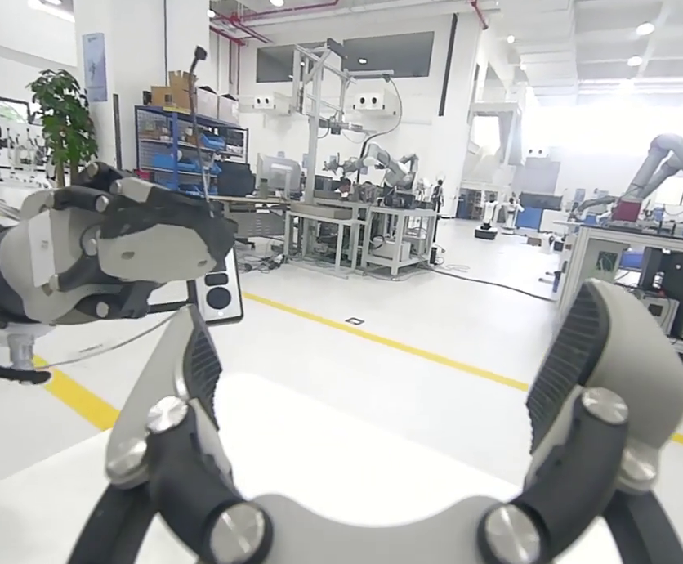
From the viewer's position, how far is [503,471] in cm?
136.5

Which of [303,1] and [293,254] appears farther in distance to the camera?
[303,1]

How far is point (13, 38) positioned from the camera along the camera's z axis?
5.926 m

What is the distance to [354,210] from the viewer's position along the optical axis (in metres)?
3.944

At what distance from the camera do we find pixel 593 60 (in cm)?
559.7

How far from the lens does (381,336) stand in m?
2.496

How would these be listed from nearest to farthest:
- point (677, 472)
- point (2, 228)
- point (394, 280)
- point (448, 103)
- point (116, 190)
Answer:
point (116, 190)
point (2, 228)
point (677, 472)
point (394, 280)
point (448, 103)

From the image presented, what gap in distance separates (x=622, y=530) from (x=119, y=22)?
4811 mm

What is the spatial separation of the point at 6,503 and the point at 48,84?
4.885 metres

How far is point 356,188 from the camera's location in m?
4.018

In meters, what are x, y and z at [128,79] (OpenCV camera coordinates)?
(-2.033, -1.972, 3.786)

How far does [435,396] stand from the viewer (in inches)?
72.12

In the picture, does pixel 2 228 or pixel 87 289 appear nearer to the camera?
pixel 87 289

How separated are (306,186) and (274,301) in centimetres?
162.8

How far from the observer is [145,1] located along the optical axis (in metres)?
3.723

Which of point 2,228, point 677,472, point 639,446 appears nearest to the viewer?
point 639,446

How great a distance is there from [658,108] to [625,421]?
7800 millimetres

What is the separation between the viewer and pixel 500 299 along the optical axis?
3.525 metres

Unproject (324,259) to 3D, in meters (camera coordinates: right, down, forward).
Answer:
(-0.153, -0.256, 4.212)

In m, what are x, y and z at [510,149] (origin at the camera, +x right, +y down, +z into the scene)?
(3.005, -2.342, 6.074)

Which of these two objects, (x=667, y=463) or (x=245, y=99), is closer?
(x=667, y=463)

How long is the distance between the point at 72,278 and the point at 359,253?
12.970 feet

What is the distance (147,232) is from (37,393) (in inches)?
84.17
